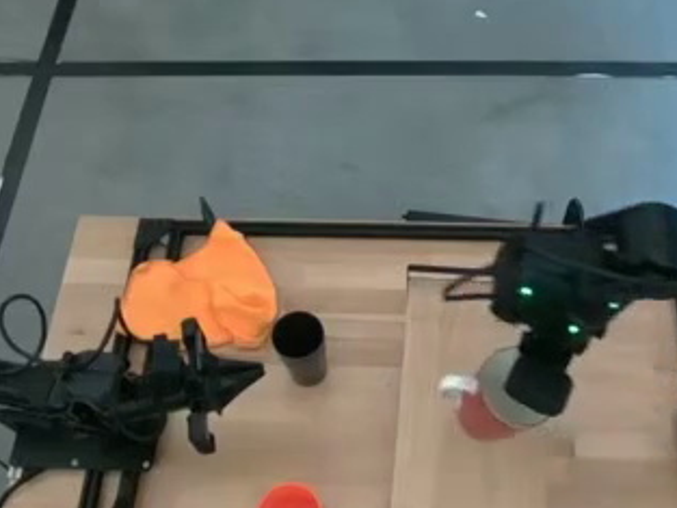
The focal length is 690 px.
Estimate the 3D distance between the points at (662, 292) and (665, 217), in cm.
6.3
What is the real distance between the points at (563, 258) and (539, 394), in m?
0.148
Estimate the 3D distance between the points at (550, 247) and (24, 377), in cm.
68.4
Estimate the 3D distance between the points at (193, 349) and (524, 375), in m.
0.453
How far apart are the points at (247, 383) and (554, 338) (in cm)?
40.8
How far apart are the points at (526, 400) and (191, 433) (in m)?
0.399
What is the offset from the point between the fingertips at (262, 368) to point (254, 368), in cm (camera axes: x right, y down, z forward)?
-1.1, 0.0, -0.2
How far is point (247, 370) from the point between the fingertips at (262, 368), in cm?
2.0
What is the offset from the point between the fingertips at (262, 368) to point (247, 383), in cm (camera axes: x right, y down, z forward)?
-1.8, 1.9, -0.6
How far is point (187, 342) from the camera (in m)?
0.903
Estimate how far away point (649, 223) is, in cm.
57.0
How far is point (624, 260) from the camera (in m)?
0.574
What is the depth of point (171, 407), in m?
0.869
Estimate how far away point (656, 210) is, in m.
0.575
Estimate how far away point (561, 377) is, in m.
0.694
